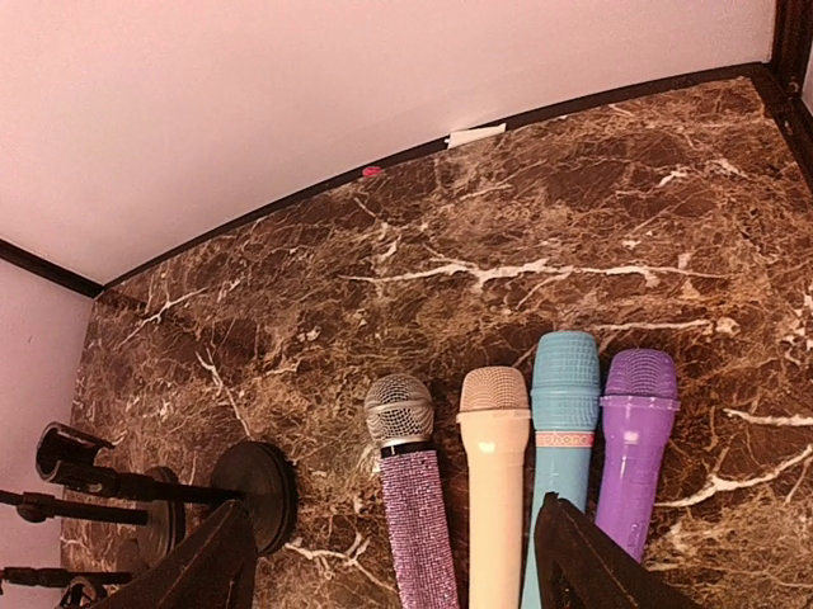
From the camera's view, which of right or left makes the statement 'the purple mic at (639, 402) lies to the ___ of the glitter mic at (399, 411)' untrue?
Left

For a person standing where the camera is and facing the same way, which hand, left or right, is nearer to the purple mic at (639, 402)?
Right

